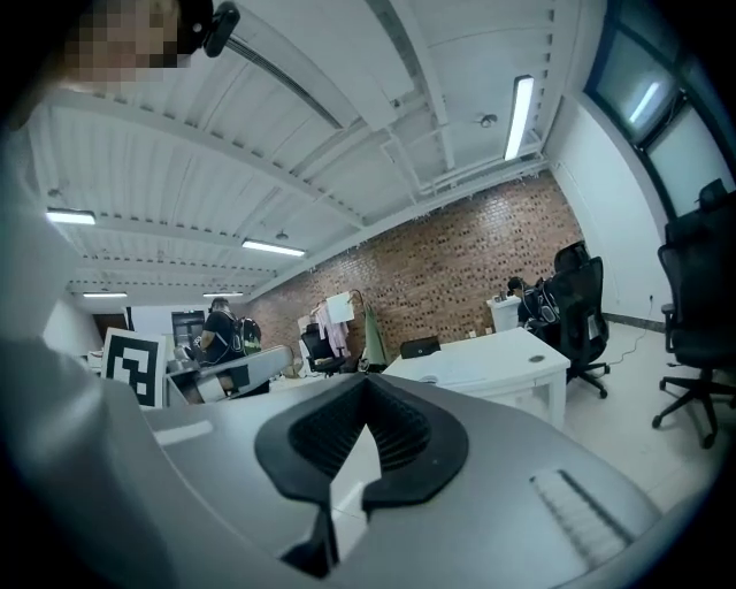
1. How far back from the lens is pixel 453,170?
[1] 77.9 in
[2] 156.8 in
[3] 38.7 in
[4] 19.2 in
1
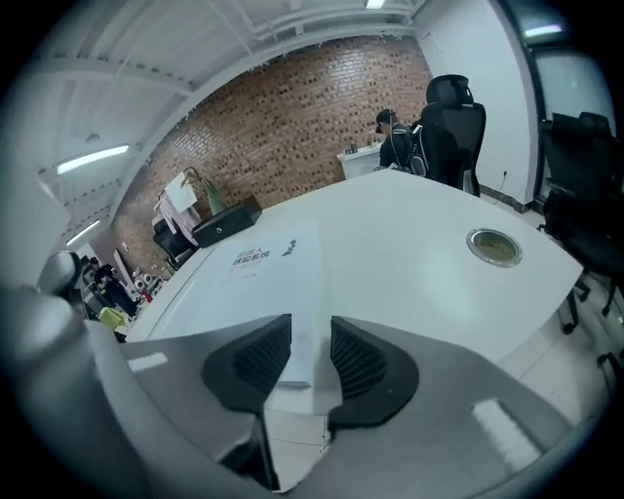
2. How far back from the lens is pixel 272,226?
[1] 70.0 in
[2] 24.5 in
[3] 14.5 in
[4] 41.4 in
3
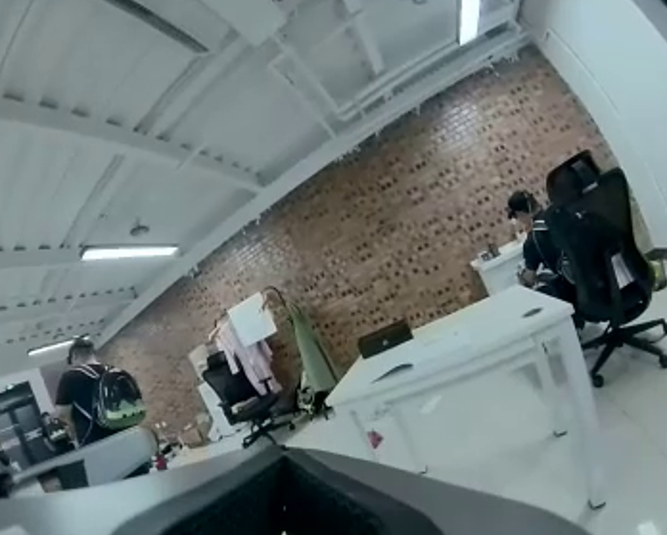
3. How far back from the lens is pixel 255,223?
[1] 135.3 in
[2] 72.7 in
1
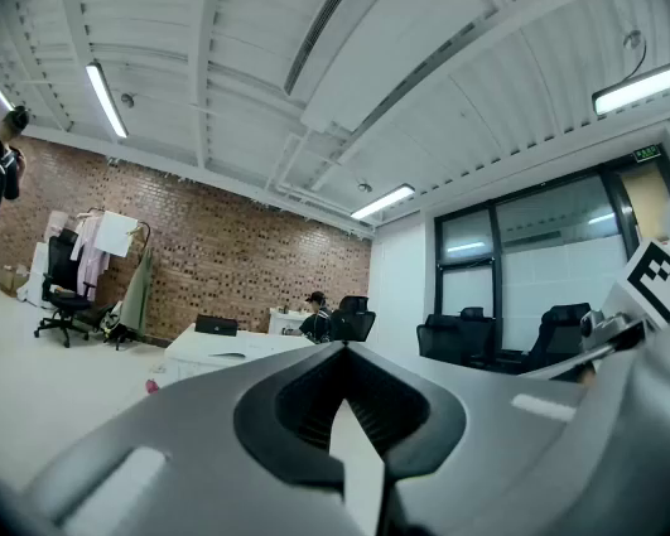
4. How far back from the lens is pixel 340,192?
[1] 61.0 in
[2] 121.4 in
2
